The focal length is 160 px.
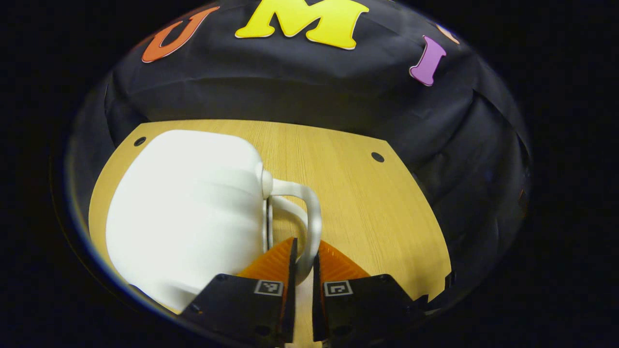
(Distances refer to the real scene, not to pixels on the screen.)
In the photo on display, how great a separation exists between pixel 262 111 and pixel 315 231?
1.521 ft

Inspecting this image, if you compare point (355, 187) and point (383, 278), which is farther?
point (355, 187)

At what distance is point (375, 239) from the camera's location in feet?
0.973

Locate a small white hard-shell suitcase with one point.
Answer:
[188, 212]

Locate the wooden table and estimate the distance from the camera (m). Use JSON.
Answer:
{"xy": [367, 203], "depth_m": 0.367}

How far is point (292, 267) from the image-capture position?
8.8 cm

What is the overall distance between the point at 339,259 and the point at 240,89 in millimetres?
504

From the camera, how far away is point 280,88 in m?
0.383

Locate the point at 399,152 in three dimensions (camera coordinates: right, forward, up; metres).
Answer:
(0.440, 0.642, 0.128)

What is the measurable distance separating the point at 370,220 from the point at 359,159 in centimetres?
23.7

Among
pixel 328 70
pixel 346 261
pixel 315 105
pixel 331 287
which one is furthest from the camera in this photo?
pixel 315 105

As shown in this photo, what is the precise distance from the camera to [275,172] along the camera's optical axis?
363 millimetres

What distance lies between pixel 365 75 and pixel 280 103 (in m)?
0.294

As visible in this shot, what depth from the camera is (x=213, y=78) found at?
296mm

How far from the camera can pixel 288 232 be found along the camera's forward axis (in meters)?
0.244

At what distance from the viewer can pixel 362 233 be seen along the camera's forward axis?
0.302 meters

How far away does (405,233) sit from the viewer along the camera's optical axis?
0.327 m

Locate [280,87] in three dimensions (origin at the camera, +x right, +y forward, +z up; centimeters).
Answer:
(-8.3, 38.1, 29.7)

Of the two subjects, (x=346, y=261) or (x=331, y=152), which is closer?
(x=346, y=261)
